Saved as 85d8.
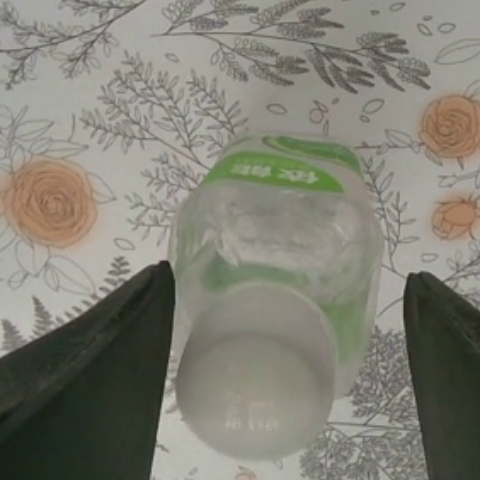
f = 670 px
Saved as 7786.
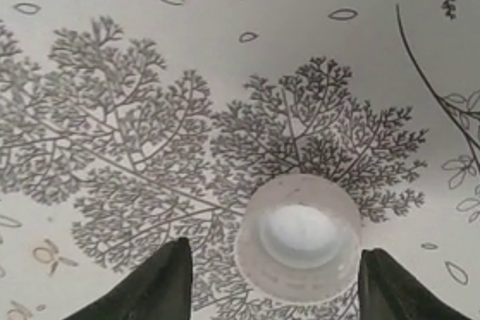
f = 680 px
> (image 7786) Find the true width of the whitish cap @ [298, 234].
29 mm
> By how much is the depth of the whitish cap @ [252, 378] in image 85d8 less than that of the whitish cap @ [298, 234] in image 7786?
29 mm
